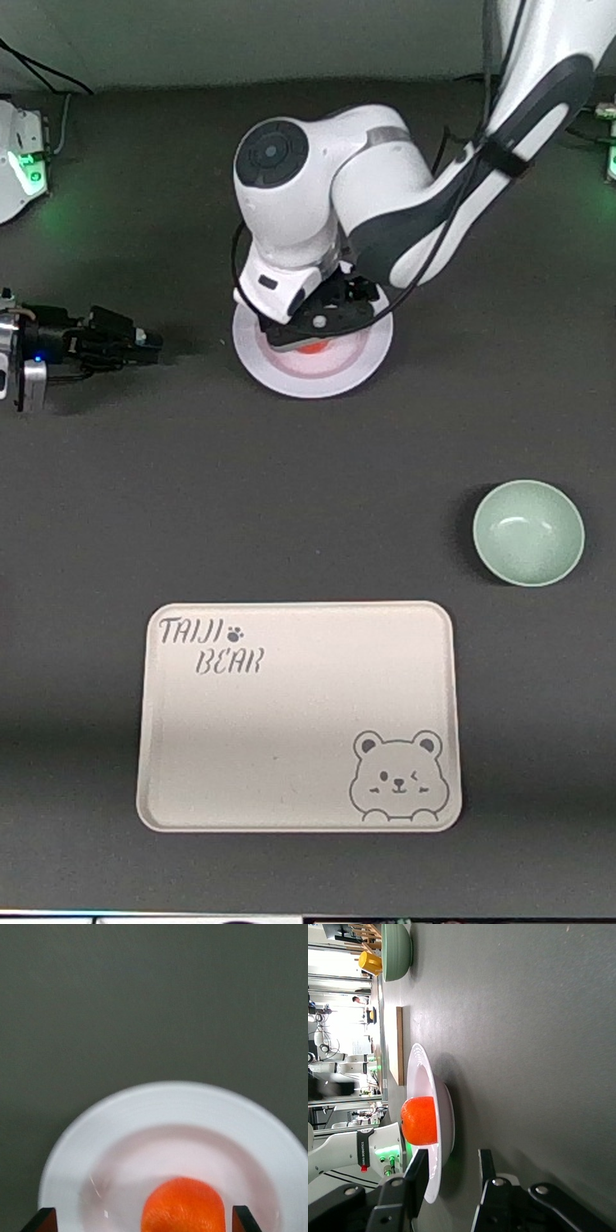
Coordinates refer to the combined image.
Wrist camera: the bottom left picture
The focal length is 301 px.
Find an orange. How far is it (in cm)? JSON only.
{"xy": [183, 1225], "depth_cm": 21.1}
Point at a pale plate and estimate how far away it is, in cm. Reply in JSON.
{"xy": [147, 1117], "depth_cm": 24.3}
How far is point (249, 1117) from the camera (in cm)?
23.4
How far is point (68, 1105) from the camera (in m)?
0.270
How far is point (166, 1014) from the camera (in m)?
0.246
